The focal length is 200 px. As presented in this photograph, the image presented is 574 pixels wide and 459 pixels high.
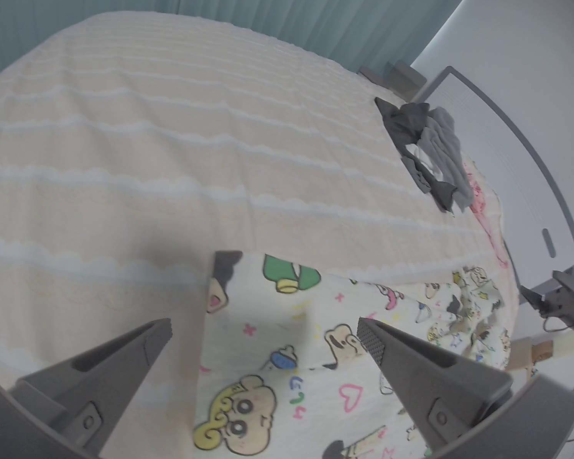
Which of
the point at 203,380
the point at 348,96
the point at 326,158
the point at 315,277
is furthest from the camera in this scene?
the point at 348,96

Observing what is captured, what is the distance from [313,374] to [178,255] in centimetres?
12.6

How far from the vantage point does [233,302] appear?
121 mm

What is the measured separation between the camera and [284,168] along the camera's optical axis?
0.749 ft

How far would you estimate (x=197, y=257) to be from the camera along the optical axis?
137 millimetres

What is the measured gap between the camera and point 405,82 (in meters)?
1.201

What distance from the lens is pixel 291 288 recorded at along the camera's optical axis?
142 mm

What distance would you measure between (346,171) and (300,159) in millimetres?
82

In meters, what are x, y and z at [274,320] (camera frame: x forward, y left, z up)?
(0.128, 0.007, -0.062)

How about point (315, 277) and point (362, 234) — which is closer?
point (315, 277)

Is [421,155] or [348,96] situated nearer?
[421,155]

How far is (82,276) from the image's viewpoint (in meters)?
0.090

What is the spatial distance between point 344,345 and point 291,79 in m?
0.536

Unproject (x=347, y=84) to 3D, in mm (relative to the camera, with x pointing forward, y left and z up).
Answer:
(645, -246, 549)

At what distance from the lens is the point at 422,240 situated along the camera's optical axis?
0.999ft

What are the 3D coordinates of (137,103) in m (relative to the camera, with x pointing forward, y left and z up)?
(0.179, 0.182, 0.159)

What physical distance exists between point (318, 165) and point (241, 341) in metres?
0.229

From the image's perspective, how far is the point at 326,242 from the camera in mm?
202

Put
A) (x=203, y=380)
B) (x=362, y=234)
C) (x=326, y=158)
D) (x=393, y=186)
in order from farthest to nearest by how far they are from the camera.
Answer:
(x=393, y=186) → (x=326, y=158) → (x=362, y=234) → (x=203, y=380)

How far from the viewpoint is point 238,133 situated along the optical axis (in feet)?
0.735

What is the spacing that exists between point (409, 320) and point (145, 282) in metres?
0.246

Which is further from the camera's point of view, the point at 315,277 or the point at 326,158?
the point at 326,158

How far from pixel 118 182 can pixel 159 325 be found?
0.131 m
